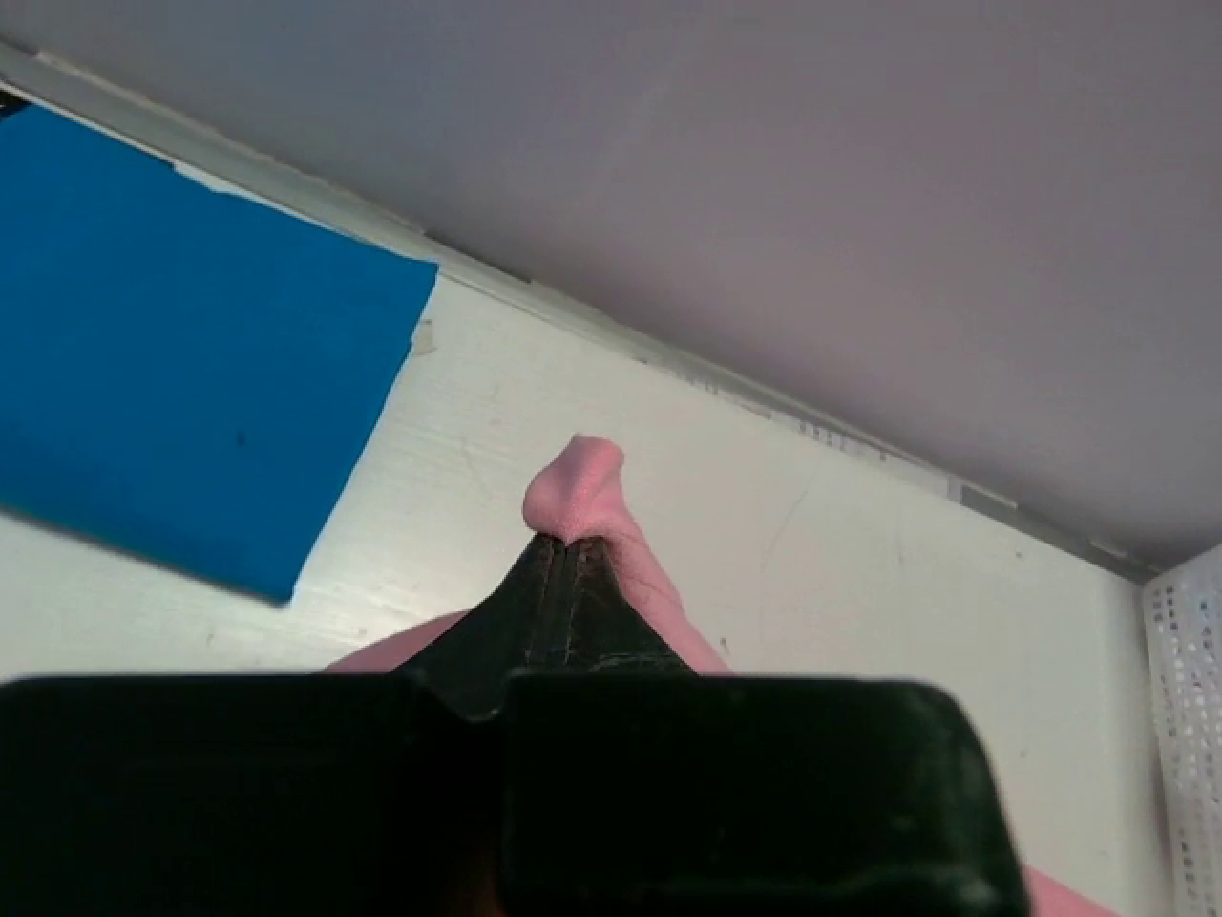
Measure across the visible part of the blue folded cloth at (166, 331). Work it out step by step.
Real size ≈ 19.0 cm
Edges: (84, 536), (221, 194)
Size in the image = √((221 − 84)² + (536 − 194)²) = 368 px
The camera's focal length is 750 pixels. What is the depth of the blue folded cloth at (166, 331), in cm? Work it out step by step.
Distance from the camera = focal length × real size / size in the image = 750 × 19.0 / 368 = 38.7 cm
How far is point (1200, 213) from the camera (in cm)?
36.2
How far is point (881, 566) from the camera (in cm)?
54.9
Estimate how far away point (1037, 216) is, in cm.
38.3
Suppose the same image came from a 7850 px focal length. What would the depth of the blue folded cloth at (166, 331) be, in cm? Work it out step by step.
Distance from the camera = focal length × real size / size in the image = 7850 × 19.0 / 368 = 405.3 cm
